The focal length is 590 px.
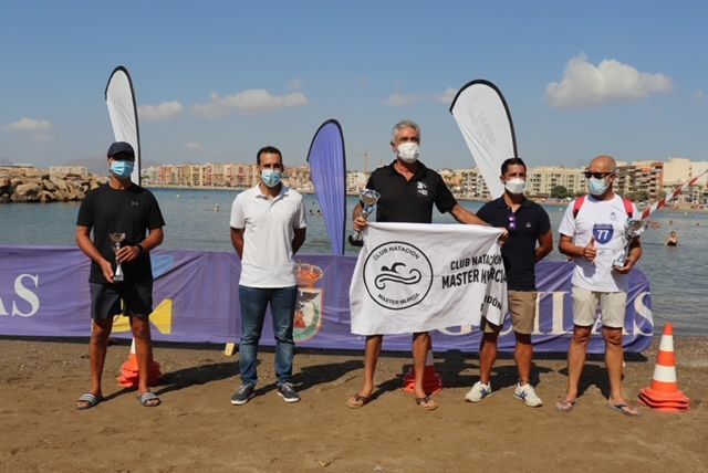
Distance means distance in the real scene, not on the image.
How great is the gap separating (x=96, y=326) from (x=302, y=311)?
8.64 feet

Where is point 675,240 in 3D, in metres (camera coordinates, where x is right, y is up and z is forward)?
(19.40, -0.23, 35.47)

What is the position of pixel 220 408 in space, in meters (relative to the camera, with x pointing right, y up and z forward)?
(-1.07, -1.38, 4.72)

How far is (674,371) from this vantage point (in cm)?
503

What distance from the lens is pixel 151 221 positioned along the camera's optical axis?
4801 millimetres

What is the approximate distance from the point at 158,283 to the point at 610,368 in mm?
4964

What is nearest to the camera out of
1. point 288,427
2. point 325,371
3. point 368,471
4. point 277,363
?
point 368,471

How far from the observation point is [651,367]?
6.59 m

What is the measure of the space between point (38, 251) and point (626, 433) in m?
6.56

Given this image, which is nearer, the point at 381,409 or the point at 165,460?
the point at 165,460

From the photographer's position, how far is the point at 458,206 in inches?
200

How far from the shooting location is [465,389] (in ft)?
17.8

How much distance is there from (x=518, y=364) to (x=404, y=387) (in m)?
1.04

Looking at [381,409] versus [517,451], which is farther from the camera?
[381,409]

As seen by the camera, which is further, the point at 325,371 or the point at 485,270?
the point at 325,371

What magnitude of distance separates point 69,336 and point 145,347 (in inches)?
108

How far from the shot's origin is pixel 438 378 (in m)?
5.37

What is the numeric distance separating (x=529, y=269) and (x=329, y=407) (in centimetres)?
205

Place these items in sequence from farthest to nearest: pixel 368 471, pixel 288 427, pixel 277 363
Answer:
pixel 277 363 > pixel 288 427 > pixel 368 471

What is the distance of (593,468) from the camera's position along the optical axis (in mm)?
3688

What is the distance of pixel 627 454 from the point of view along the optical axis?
3.91 metres

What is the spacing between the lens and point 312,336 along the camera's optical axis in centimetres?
695

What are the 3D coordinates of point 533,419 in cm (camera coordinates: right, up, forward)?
(140, -143, 458)
